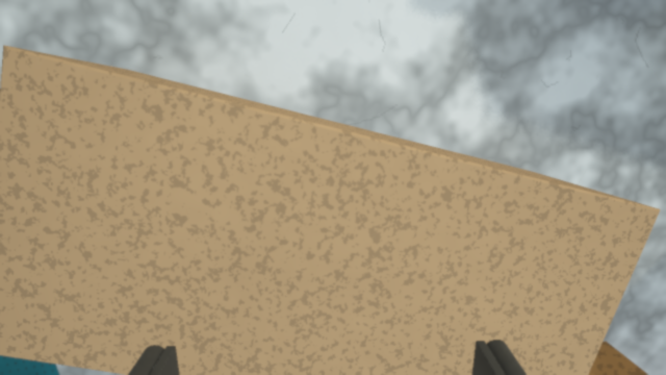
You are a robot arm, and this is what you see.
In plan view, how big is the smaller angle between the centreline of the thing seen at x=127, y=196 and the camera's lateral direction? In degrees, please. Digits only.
14
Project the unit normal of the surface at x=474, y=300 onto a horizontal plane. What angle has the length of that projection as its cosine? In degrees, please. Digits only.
90
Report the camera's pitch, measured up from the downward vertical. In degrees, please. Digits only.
13
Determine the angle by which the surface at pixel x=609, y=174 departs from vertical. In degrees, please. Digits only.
90
